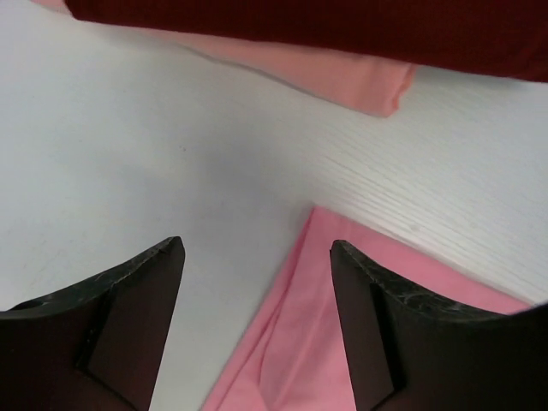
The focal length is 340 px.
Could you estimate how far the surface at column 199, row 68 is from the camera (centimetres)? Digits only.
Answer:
20.0
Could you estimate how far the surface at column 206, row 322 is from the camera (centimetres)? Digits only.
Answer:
21.4
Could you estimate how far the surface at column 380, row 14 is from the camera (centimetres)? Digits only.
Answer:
13.7
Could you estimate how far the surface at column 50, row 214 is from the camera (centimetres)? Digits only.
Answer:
22.0
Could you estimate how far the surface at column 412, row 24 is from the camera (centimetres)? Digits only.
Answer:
13.8
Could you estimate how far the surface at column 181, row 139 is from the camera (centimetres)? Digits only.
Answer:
20.6
